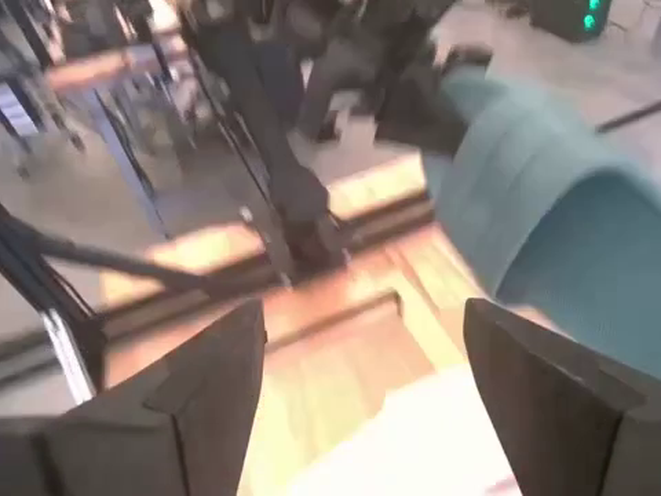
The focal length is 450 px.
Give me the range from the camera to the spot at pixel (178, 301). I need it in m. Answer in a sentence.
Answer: Relative to the camera, the spot at pixel (178, 301) sits at a depth of 0.706 m.
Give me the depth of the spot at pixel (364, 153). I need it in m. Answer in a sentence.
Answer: From the viewpoint of this photo, the spot at pixel (364, 153) is 2.434 m away.
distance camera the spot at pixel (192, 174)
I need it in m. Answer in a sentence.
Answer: In camera coordinates, the spot at pixel (192, 174) has a depth of 2.115 m.
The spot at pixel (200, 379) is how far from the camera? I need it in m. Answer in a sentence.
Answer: From where the picture was taken, the spot at pixel (200, 379) is about 0.065 m away.
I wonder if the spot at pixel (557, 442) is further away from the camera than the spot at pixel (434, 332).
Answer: No.
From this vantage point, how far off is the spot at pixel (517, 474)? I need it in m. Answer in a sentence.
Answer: The range from the camera to the spot at pixel (517, 474) is 0.084 m.
